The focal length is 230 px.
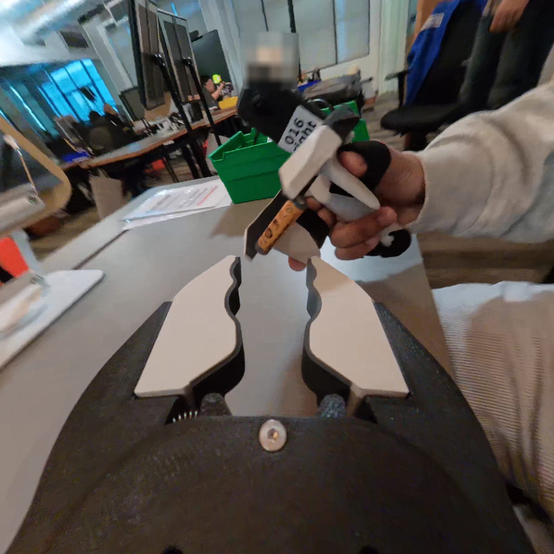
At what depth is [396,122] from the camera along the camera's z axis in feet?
5.27

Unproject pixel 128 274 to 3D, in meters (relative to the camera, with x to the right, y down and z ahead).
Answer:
(-0.246, -0.004, 0.386)

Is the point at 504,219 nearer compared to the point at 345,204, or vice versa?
the point at 345,204

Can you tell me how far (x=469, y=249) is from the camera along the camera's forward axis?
46.69 inches

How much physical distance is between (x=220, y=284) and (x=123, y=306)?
0.946ft

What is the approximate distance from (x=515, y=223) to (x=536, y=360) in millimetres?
137

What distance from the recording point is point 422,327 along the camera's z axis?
19.3 cm

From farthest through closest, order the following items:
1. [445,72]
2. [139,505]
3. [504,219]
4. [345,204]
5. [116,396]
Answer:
[445,72], [504,219], [345,204], [116,396], [139,505]

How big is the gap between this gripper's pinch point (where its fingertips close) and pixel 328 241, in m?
0.19

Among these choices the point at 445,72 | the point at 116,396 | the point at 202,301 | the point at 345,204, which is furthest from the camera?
the point at 445,72

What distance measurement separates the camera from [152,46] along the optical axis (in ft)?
2.93

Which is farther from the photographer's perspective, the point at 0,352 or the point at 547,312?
the point at 0,352

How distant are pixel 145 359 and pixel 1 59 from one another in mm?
8277

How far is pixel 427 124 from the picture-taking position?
1.46 meters

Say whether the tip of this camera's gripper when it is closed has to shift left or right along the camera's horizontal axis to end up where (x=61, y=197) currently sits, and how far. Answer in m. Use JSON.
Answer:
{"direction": "left", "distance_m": 0.317}

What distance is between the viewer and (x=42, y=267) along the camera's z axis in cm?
50.8

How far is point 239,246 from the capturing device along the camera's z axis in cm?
36.5

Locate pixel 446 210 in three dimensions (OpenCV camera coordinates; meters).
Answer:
(0.174, -0.068, 0.239)

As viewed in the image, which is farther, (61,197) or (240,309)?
(61,197)

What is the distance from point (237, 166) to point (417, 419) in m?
0.47

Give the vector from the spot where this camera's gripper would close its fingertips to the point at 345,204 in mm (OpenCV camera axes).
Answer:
(57, -49, 45)

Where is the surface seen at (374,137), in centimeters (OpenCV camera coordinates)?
(134.1, -190.6, 318.3)

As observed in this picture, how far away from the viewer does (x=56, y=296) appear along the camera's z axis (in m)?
0.38

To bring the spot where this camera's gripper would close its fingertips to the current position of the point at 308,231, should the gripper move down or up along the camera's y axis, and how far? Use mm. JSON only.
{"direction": "up", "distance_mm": 29}

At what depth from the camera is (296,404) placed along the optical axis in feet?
0.56

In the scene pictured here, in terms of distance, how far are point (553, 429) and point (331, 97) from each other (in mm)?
1668

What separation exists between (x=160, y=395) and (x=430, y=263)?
1388mm
